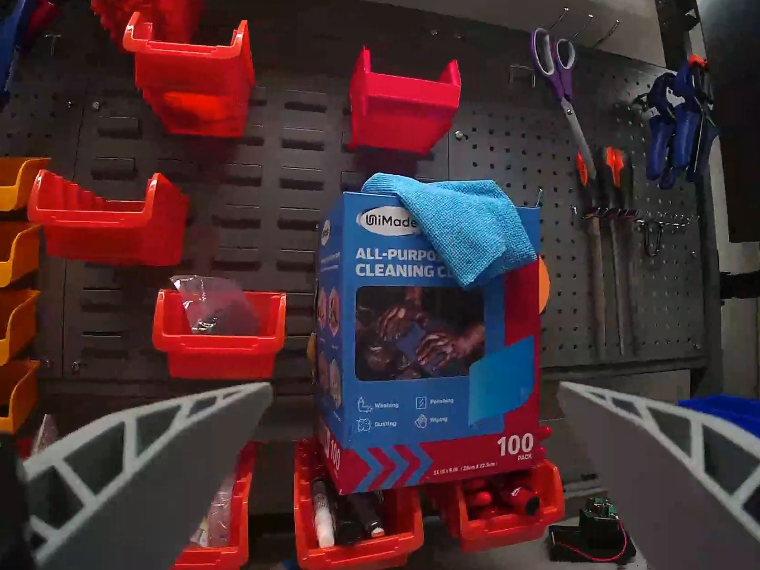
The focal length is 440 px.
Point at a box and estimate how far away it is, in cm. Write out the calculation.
Location: (428, 367)
Edge pixels: (425, 238), (430, 482)
Apparent size = √((430 − 425)² + (482 − 238)²) = 244 px
True size ≈ 20.1 cm
Depth = focal length × true size ÷ apparent size = 440 × 20.1 ÷ 244 = 36.2 cm
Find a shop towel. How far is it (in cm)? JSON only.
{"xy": [472, 224], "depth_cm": 35.0}
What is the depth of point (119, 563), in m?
0.06
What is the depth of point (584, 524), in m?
0.51
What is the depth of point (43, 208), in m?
0.32
